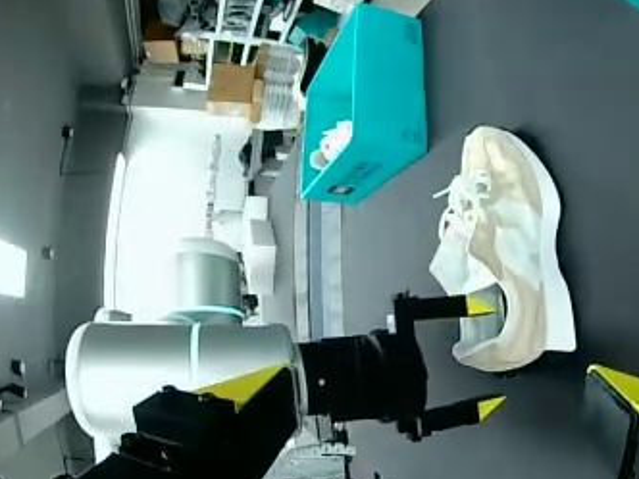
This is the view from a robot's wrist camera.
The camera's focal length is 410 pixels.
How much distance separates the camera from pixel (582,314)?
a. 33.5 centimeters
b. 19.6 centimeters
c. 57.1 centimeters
a
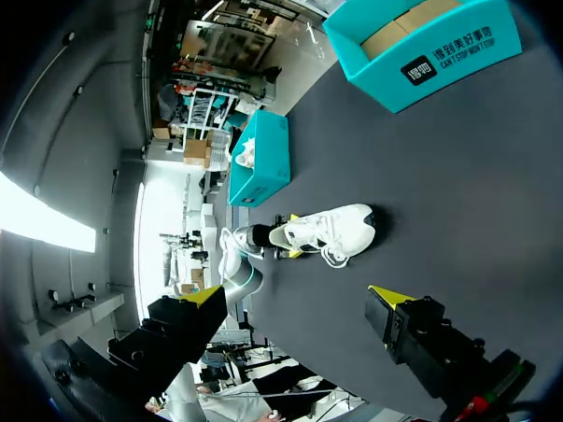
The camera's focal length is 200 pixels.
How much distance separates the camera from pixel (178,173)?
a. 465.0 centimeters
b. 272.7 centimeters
a
